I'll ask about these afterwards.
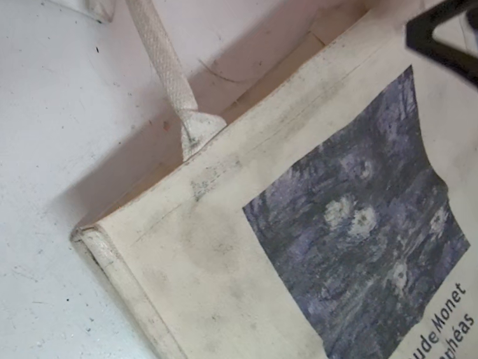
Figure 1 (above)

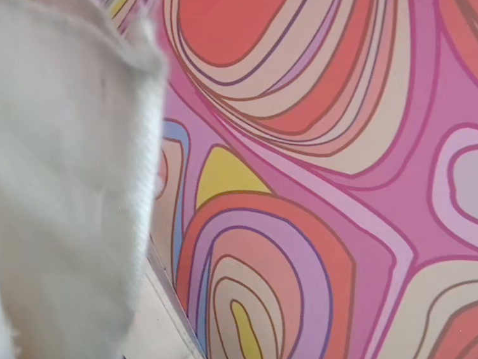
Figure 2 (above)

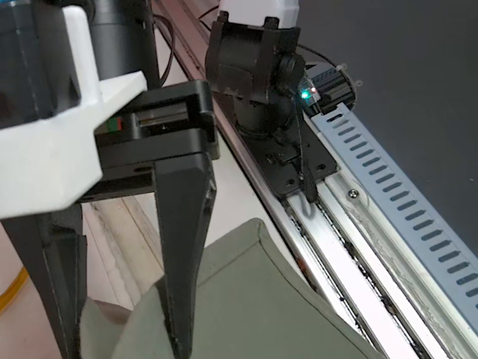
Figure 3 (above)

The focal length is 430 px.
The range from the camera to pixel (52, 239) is 17 cm.
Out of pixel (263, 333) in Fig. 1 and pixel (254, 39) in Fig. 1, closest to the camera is pixel (263, 333) in Fig. 1.
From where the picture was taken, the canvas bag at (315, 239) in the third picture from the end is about 34 cm away.
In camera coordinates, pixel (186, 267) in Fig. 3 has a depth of 17 cm.
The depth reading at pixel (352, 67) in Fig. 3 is 59 cm.
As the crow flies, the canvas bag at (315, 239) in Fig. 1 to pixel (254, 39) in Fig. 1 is 15 cm.
